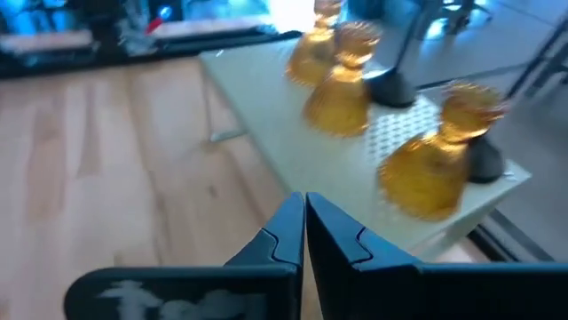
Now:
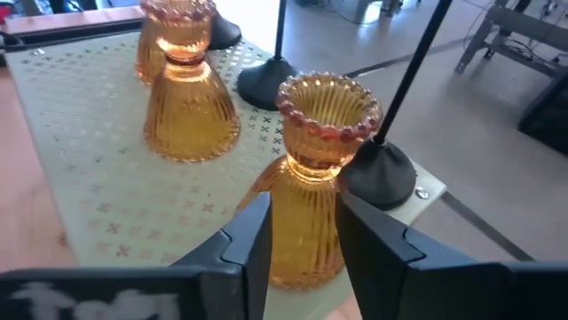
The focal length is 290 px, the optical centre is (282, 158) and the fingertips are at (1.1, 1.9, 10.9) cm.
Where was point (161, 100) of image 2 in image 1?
[325, 93]
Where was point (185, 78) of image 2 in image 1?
[347, 79]
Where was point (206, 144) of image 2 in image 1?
[351, 126]
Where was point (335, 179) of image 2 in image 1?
[464, 147]
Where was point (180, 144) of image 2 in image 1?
[334, 124]
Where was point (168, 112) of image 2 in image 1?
[330, 101]
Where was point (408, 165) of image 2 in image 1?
[500, 156]
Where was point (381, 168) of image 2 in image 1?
[480, 153]
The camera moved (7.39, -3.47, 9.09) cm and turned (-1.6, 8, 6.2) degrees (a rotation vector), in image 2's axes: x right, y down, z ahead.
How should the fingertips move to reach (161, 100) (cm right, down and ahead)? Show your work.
Match in image 1: (325, 93)
Lens distortion: small
Without the rotation = (325, 93) rotated by (1.6, -8, -6.2) degrees = (277, 83)
Shift in x = 277 - 161 = 116 px
Pixels from centre = 277 - 282 = -5 px
Depth = (focal length * move right - pixels from centre * move ahead) / shift = (290 * 7.39 - (-5) * 9.09) / 116 = (2143.1 - (-45.45)) / 116 = 2188.55 / 116 = 18.9 cm
Right of the camera = (x - centre x) * depth / focal length = (161 - 282) * 18.9 / 290 = -7.9 cm
Down from the camera = (y - centre y) * depth / focal length = (100 - 158) * 18.9 / 290 = -3.8 cm
Offset = (right, down, depth) - fingertips = (-7.9, -3.8, 18.9) - (1.1, 1.9, 10.9) = (-9.0, -5.7, 8.0) cm
Is that point where the fingertips would close? no
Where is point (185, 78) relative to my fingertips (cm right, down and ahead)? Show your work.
Match in image 1: (347, 79)
Lens distortion: small
Without the rotation = (347, 79) rotated by (1.6, -8, -6.2) degrees = (297, 68)
Shift in x = 297 - 185 = 112 px
Pixels from centre = 297 - 282 = 15 px
Depth = (focal length * move right - pixels from centre * move ahead) / shift = (290 * 7.39 - 15 * 9.09) / 112 = (2143.1 - 136.35) / 112 = 2006.75 / 112 = 17.9 cm
Right of the camera = (x - centre x) * depth / focal length = (185 - 282) * 17.9 / 290 = -6.0 cm
Down from the camera = (y - centre y) * depth / focal length = (78 - 158) * 17.9 / 290 = -4.9 cm
Offset = (right, down, depth) - fingertips = (-6.0, -4.9, 17.9) - (1.1, 1.9, 10.9) = (-7.1, -6.8, 7.0) cm
Is that point where the fingertips would close? no
